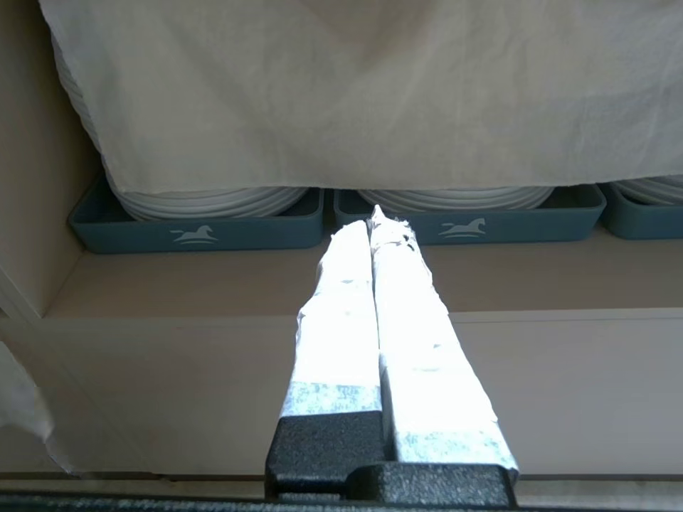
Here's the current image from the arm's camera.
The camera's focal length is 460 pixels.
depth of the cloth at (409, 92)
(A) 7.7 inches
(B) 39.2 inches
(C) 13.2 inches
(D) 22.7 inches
C
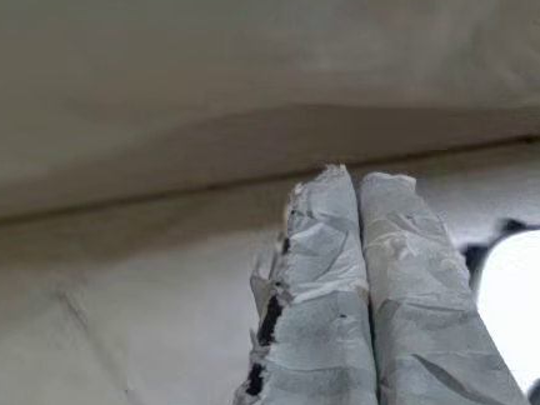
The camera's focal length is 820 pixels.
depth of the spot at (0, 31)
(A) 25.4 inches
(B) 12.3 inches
B
